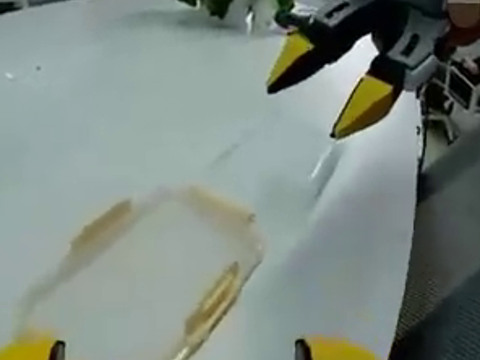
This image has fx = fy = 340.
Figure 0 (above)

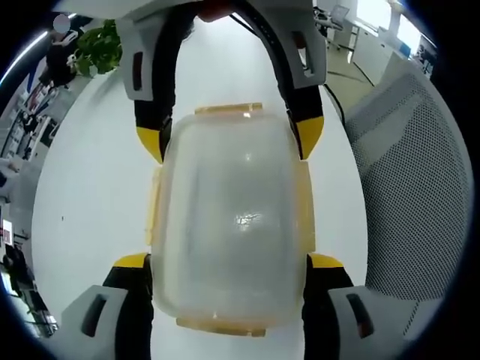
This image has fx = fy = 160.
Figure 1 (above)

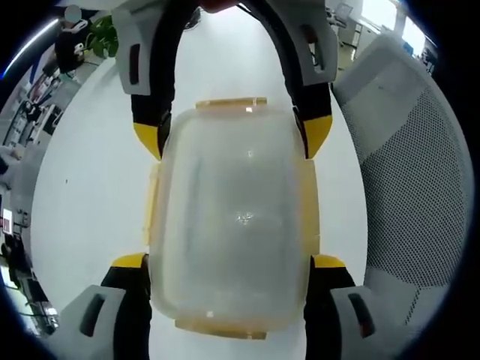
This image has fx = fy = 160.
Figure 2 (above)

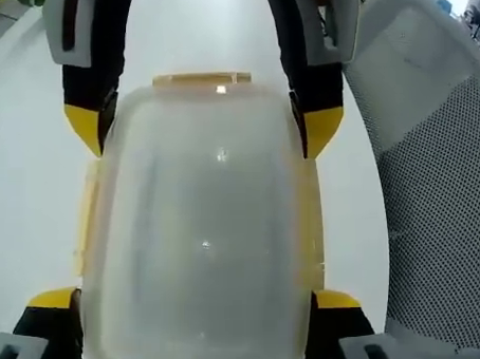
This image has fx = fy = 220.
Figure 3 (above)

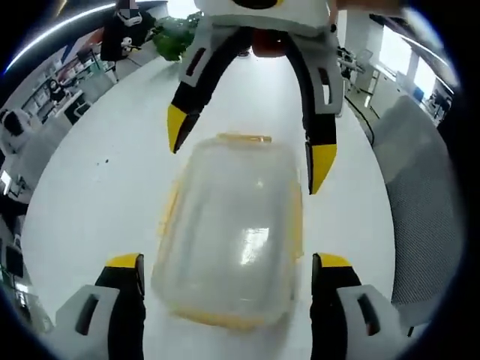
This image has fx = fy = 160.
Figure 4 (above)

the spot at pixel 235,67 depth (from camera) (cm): 50.0
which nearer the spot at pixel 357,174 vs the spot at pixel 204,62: spot at pixel 204,62
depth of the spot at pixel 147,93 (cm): 43.8
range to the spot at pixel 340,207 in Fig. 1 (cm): 15.7
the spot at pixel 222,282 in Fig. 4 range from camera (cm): 15.3
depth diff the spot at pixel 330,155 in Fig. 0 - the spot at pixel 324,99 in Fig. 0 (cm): -15.3
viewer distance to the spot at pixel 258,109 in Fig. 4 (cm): 31.9
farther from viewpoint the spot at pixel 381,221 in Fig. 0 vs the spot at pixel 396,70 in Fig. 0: spot at pixel 381,221 in Fig. 0
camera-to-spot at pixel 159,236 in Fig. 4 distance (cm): 18.4
